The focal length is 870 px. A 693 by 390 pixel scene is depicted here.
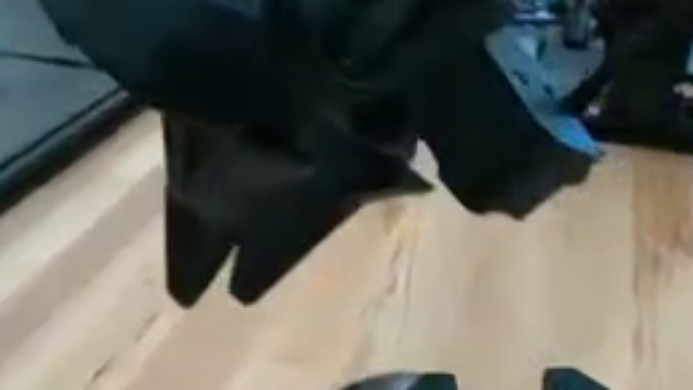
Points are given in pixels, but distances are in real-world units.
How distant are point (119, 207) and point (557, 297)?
10.39 inches

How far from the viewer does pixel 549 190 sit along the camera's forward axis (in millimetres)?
255

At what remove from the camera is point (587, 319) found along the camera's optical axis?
43.7 centimetres

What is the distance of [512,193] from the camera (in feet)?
0.805

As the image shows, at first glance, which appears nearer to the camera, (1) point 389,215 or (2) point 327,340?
(2) point 327,340

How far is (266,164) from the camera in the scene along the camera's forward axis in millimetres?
252

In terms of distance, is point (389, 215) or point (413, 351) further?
point (389, 215)

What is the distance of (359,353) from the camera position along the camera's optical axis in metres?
0.408

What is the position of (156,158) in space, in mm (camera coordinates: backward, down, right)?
(-597, -23, -125)

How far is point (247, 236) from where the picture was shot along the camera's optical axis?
11.80 inches

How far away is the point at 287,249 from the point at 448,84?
92mm

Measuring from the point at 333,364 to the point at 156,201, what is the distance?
193 millimetres

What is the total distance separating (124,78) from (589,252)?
0.354 meters

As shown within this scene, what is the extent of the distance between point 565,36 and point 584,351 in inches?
15.59

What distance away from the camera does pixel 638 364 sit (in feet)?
1.320

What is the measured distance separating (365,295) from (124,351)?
0.404 ft

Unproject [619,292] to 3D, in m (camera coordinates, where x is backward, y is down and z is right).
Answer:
(-0.462, 0.053, 0.150)

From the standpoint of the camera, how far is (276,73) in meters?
0.228

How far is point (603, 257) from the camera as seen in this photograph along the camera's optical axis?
1.621 ft

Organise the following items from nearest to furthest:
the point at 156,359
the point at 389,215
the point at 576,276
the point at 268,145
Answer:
the point at 268,145
the point at 156,359
the point at 576,276
the point at 389,215

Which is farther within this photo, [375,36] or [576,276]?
[576,276]

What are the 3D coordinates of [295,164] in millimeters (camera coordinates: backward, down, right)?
(-257, -9, -14)

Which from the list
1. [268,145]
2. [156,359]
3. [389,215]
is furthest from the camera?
[389,215]
